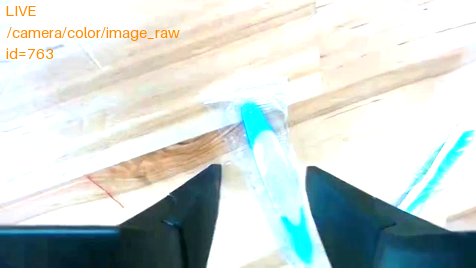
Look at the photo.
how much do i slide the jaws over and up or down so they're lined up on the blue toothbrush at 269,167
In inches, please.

0.1 to the right, 0.4 up

